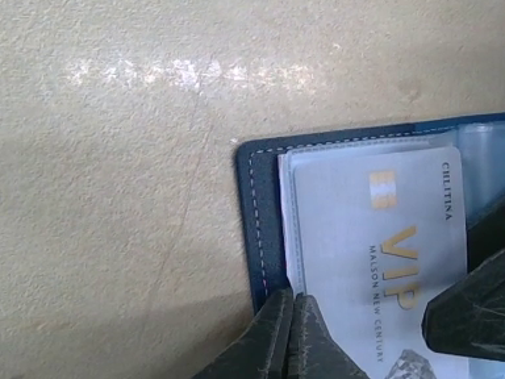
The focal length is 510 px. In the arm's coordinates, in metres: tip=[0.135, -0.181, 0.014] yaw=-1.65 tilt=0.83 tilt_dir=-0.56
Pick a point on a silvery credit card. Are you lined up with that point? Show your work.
Silvery credit card: at (379, 225)
Spot straight below the gripper: (285, 300)
Offset right in the image ≈ 0.026 m
Offset up in the image ≈ 0.021 m
Image right, in the arm's axes = (cos(yaw), sin(yaw)) = (cos(-1.65), sin(-1.65)) = (-0.079, -0.997)
Image up, in the arm's axes = (-sin(yaw), cos(yaw)) = (0.997, -0.079)
Move = offset right * image right + offset up * image up = 0.026 * (-0.079, -0.997) + 0.021 * (0.997, -0.079) = (0.019, -0.028) m
Goal = tip + move = (0.135, -0.181) + (0.019, -0.028) = (0.154, -0.209) m
Distance to move = sqrt(0.019^2 + (-0.028)^2) = 0.034 m
Lined up (within 0.02 m)? 0.034 >= 0.02, so no
